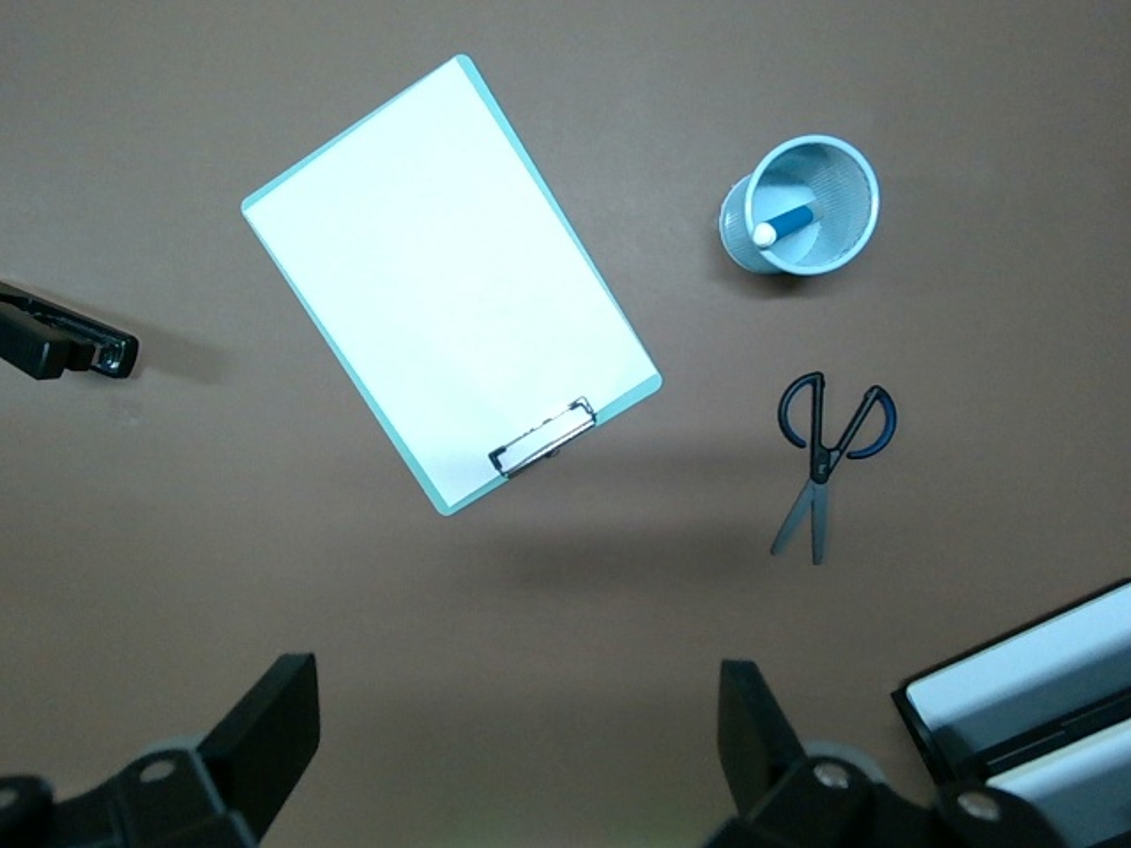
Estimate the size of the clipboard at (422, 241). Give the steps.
Physical span ≈ 30.7 cm
Endpoints: (350, 127), (555, 449)
Span in pixels = √((555 - 350)² + (449 - 127)²) = 382 px
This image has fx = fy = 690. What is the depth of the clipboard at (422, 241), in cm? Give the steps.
Distance from the camera = focal length · physical span / span in pixels = 690 · 30.7 / 382 = 55.5 cm
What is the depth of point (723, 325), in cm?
56.1
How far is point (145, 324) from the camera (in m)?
0.57
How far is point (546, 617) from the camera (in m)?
0.60
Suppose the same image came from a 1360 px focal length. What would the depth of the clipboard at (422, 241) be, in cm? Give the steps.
Distance from the camera = focal length · physical span / span in pixels = 1360 · 30.7 / 382 = 109.3 cm
